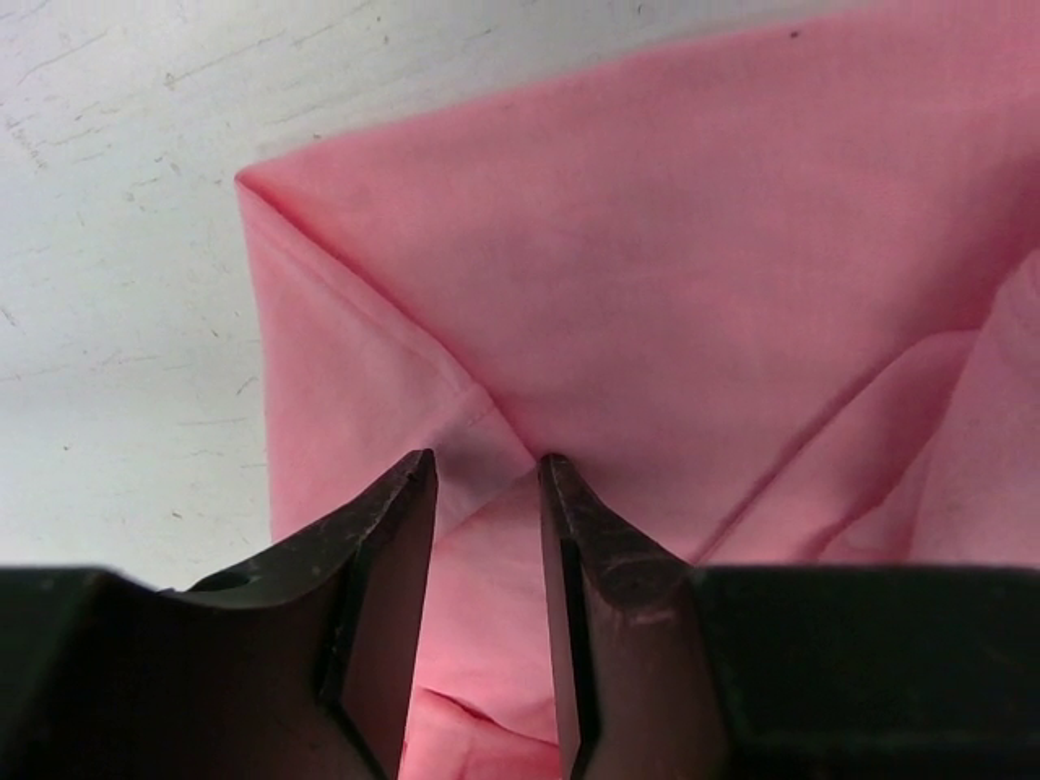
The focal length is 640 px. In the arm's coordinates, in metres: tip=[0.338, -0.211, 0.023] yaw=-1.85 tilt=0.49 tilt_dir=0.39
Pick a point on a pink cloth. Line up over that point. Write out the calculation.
Pink cloth: at (727, 272)
Going straight down, the gripper lands at: (488, 461)
Gap right in the image ≈ 0.046 m
Gap up in the image ≈ 0.051 m
Image right, in the arm's axes = (cos(yaw), sin(yaw)) = (cos(-1.85), sin(-1.85)) = (-0.276, -0.961)
Image up, in the arm's axes = (-sin(yaw), cos(yaw)) = (0.961, -0.276)
Move = gap right × image right + gap up × image up = 0.046 × (-0.276, -0.961) + 0.051 × (0.961, -0.276) = (0.036, -0.058) m
New position = tip + move = (0.338, -0.211) + (0.036, -0.058) = (0.374, -0.269) m
Length of the move = √(0.036² + (-0.058)²) = 0.068 m
Lined up before the move (within 0.02 m)? 0.068 ≥ 0.02, so no
